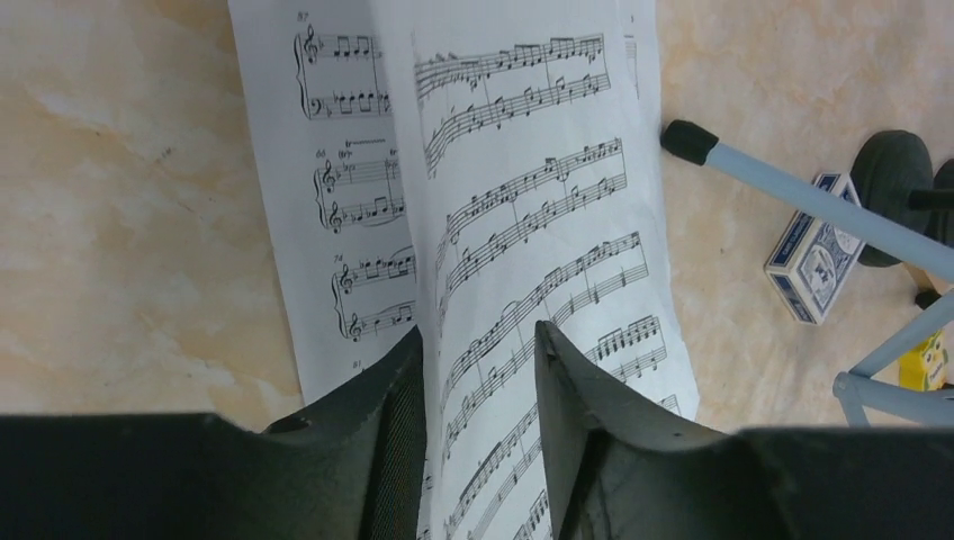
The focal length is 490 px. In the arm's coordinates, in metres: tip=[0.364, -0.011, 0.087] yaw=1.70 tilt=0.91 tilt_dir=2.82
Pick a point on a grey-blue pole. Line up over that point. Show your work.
Grey-blue pole: pixel (690, 141)
Where the gripper would land: (405, 303)
Gap right in the picture ≈ 0.151 m
Gap up in the picture ≈ 0.079 m
Picture right, in the arm's axes = (cos(yaw), sin(yaw)) = (cos(1.70), sin(1.70)) = (-0.129, 0.992)
Picture up, in the arm's axes = (-sin(yaw), cos(yaw)) = (-0.992, -0.129)
Move = gap right × picture right + gap up × picture up = 0.151 × (-0.129, 0.992) + 0.079 × (-0.992, -0.129) = (-0.098, 0.140) m
Target = tip + move = (0.364, -0.011) + (-0.098, 0.140) = (0.266, 0.129) m
Distance to move = √((-0.098)² + 0.140²) = 0.171 m
Lined up to begin with (within 0.02 m)? 0.171 ≥ 0.02, so no
